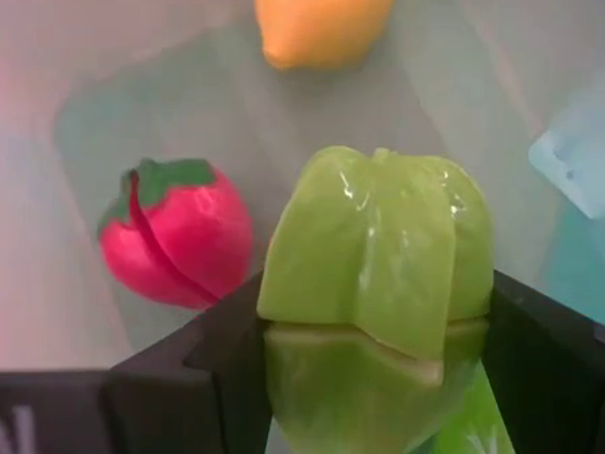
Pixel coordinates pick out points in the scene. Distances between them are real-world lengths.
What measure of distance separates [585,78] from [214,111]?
139 millimetres

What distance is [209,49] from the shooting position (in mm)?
169

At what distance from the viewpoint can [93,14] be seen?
177 millimetres

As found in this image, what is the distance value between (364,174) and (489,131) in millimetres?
98

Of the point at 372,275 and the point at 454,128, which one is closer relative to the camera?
the point at 372,275

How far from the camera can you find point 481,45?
160 mm

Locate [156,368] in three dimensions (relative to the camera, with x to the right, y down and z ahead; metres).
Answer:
(-0.020, 0.019, 0.061)

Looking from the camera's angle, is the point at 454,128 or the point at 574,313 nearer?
the point at 574,313

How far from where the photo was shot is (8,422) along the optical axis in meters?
0.036

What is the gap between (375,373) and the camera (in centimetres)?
7.9

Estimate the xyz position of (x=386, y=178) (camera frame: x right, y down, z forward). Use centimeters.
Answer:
(1.6, -0.9, 8.2)

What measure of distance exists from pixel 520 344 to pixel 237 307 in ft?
0.173

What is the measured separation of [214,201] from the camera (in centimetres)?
12.5

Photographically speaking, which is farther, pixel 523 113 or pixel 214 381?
pixel 523 113

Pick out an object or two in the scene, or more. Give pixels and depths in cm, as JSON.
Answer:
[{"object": "glossy green toy pepper", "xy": [373, 252], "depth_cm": 7.8}, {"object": "smooth red tomato", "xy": [173, 232], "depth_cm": 12.3}]

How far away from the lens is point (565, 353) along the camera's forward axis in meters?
0.065

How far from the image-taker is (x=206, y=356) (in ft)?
0.214

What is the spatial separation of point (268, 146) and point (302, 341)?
0.325 feet
